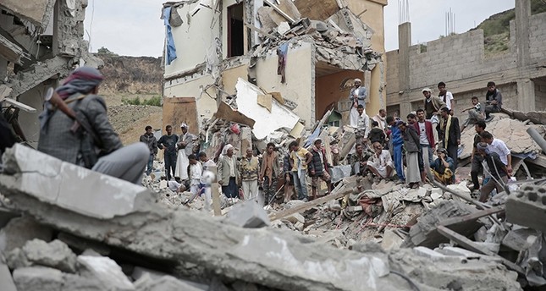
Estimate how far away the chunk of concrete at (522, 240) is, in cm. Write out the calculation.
Endpoints: (504, 236), (537, 236)
Physical size ≈ 32.7 cm
Apparent size = 537 - 504 = 33 px
Focal length ≈ 560 px
Distance = focal length * physical size / apparent size = 560 * 32.7 / 33 = 554.9 cm
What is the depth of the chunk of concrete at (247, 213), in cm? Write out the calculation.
Endpoints: (223, 219), (269, 219)
Physical size ≈ 35.8 cm
Apparent size = 269 - 223 = 46 px
Distance = focal length * physical size / apparent size = 560 * 35.8 / 46 = 435.8 cm
